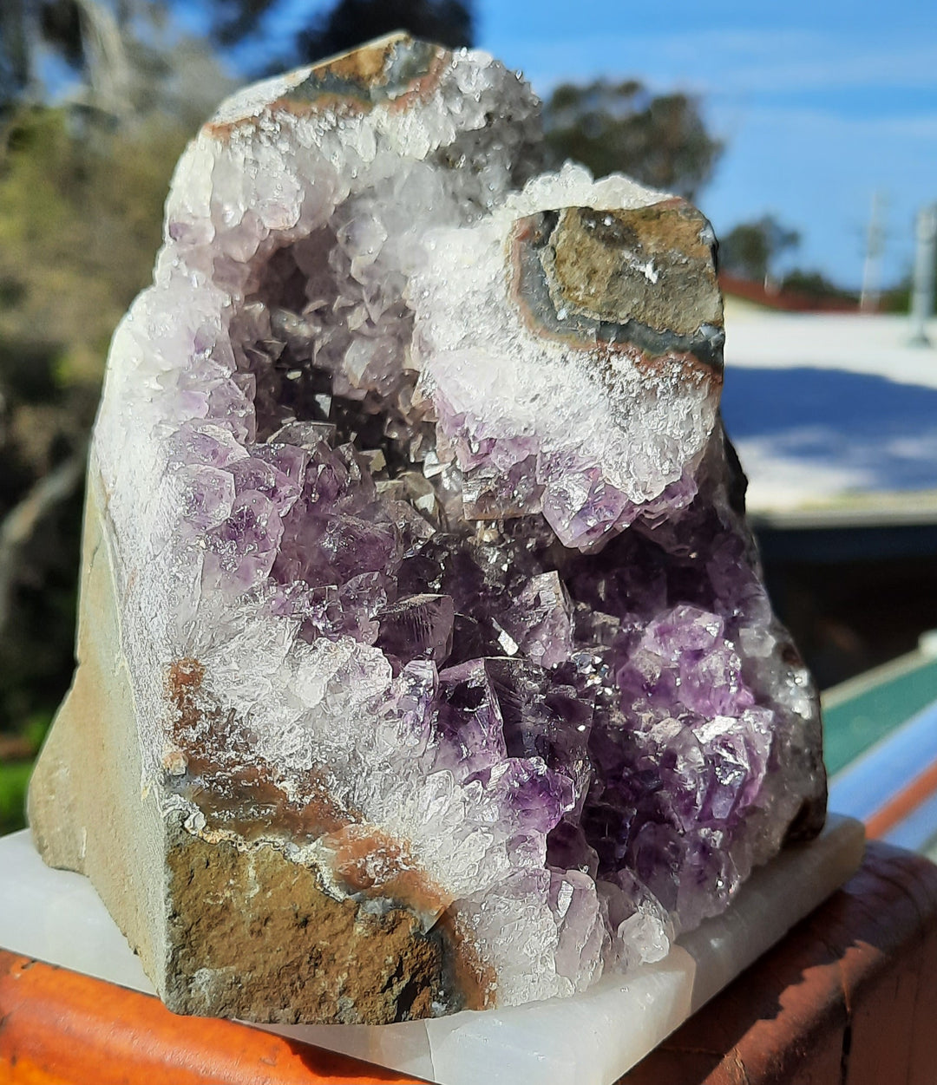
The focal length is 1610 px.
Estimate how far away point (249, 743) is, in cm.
19.9
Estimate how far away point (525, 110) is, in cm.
24.2
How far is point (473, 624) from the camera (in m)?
0.221
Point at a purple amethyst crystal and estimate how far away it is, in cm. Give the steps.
Location: (442, 539)
Edge pixels: (320, 68), (564, 994)
Apparent size = √((564 - 320)² + (994 - 68)²) = 958 px
Actual size ≈ 13.0 cm
Distance from the camera = focal length · actual size / apparent size = 1610 · 13.0 / 958 = 21.8 cm
